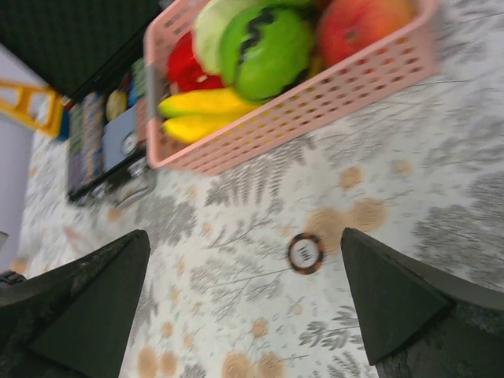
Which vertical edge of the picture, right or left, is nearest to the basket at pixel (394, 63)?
right
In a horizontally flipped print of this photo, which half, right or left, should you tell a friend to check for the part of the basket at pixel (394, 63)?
left
